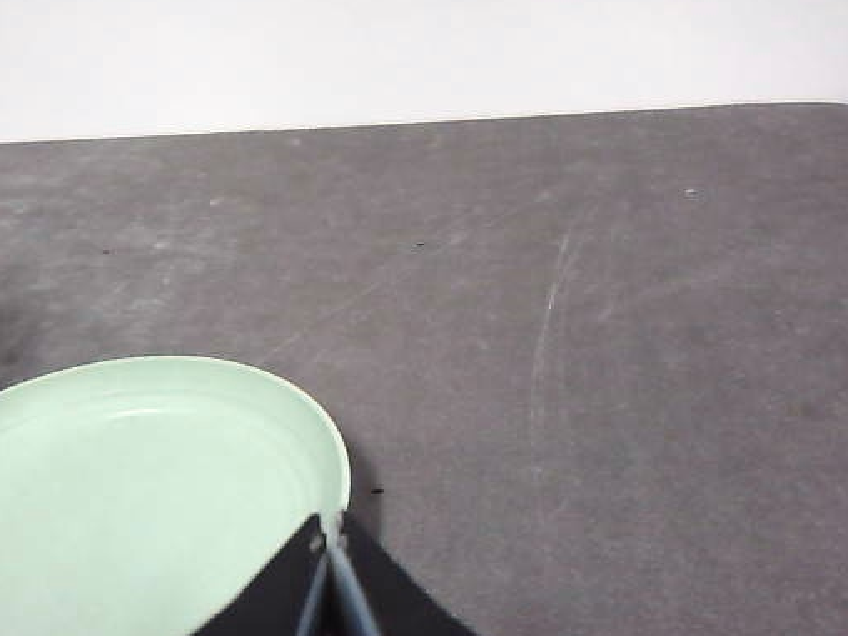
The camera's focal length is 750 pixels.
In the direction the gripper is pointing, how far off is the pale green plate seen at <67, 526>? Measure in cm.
14.7 centimetres forward.
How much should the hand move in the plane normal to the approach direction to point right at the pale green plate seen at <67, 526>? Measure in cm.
Go 10.5 centimetres to the left and 9.0 centimetres down.
